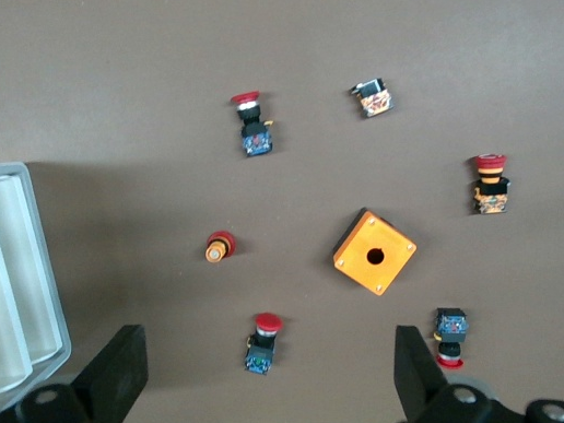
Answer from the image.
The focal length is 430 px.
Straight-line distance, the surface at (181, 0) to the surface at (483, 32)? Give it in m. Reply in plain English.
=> ~0.384 m
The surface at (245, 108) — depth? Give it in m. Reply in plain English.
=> Its depth is about 0.523 m.
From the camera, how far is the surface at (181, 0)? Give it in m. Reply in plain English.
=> It's 0.530 m away.
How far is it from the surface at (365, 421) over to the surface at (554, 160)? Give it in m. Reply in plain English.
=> Around 0.458 m, point to point.
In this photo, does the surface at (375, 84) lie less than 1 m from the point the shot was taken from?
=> Yes.
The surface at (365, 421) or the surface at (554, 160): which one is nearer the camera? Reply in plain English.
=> The surface at (554, 160) is closest.
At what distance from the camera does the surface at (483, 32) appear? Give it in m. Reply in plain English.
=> That's 0.512 m.
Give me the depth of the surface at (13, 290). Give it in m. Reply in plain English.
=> 0.552 m or so.
